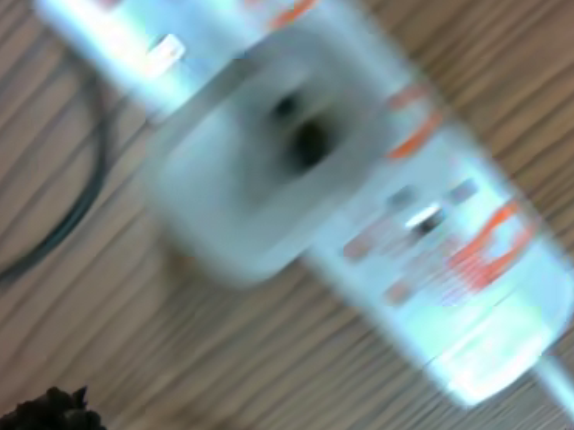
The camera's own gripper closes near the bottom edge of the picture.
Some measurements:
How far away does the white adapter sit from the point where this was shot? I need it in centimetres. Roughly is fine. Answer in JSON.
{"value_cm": 13}
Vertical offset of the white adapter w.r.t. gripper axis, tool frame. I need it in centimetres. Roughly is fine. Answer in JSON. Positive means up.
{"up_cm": 3}
